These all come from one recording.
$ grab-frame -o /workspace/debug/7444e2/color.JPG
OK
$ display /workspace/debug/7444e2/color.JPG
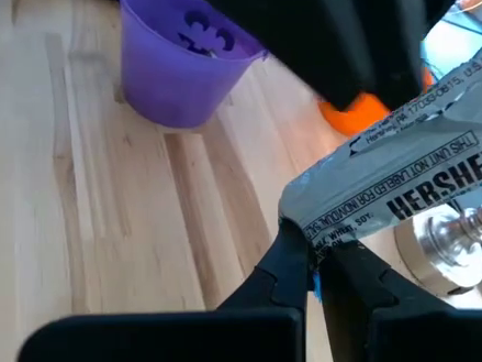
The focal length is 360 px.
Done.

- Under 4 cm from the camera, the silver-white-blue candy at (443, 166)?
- no
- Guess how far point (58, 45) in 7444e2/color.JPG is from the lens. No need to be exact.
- Point (58, 45) in 7444e2/color.JPG has a depth from the camera of 41 cm.
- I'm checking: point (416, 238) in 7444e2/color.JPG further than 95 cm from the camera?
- no
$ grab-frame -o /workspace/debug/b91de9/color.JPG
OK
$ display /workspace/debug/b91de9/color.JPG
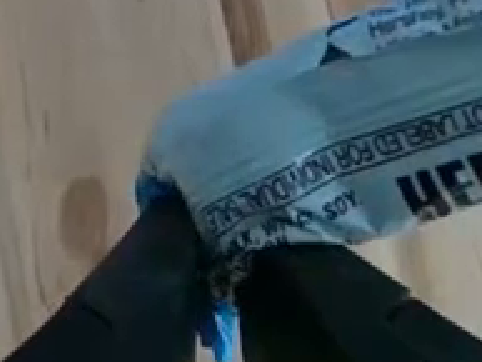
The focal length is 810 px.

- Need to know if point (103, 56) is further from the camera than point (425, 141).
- yes
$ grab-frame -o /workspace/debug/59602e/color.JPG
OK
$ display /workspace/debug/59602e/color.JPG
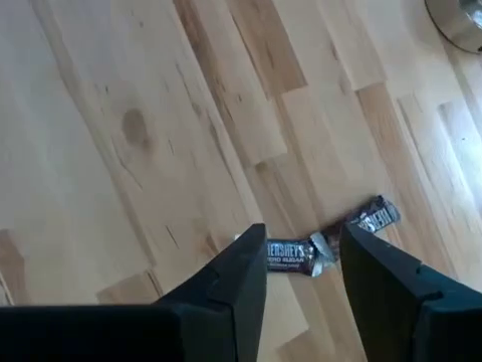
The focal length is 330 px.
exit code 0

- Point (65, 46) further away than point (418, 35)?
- no
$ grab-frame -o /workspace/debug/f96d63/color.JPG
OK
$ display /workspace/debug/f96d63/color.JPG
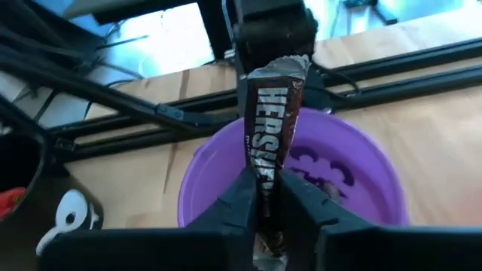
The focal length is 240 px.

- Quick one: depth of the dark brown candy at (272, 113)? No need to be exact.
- In this image, the depth of the dark brown candy at (272, 113) is roughly 9 cm.
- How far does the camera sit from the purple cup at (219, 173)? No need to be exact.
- The depth of the purple cup at (219, 173) is 21 cm.
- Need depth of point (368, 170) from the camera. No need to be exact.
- Point (368, 170) appears at a camera distance of 18 cm.
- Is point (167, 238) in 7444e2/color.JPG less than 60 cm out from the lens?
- yes
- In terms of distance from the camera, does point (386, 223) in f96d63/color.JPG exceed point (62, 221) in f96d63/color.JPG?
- no
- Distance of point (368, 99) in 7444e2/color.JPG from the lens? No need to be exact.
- The distance between the camera and point (368, 99) in 7444e2/color.JPG comes out to 47 cm.
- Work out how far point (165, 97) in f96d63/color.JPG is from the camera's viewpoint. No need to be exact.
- Seen from the camera, point (165, 97) in f96d63/color.JPG lies at a depth of 44 cm.
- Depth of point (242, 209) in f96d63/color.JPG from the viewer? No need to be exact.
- From the lens, point (242, 209) in f96d63/color.JPG is about 7 cm away.
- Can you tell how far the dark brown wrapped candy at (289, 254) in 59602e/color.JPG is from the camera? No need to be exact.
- Relative to the camera, the dark brown wrapped candy at (289, 254) in 59602e/color.JPG sits at a depth of 26 cm.
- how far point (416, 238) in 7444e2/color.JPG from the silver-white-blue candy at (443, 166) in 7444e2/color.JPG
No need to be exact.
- The direct distance between point (416, 238) in 7444e2/color.JPG and the silver-white-blue candy at (443, 166) in 7444e2/color.JPG works out to 40 cm.
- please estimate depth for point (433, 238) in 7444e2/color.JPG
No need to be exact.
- The camera sees point (433, 238) in 7444e2/color.JPG at a depth of 42 cm.
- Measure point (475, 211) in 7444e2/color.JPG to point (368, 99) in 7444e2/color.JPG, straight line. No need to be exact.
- Point (475, 211) in 7444e2/color.JPG and point (368, 99) in 7444e2/color.JPG sit about 20 cm from each other.
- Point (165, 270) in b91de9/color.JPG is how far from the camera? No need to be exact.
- The distance from the camera to point (165, 270) in b91de9/color.JPG is 8 cm.
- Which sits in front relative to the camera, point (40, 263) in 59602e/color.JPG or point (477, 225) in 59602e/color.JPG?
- Point (40, 263) in 59602e/color.JPG and point (477, 225) in 59602e/color.JPG differ in depth, and the closer of them is point (40, 263) in 59602e/color.JPG.
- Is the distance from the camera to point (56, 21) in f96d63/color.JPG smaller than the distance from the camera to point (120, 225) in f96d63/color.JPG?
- no
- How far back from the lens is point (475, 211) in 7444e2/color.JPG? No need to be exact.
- The camera depth at point (475, 211) in 7444e2/color.JPG is 40 cm.
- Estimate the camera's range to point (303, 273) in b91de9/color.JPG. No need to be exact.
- The estimated depth of point (303, 273) in b91de9/color.JPG from the camera is 8 cm.
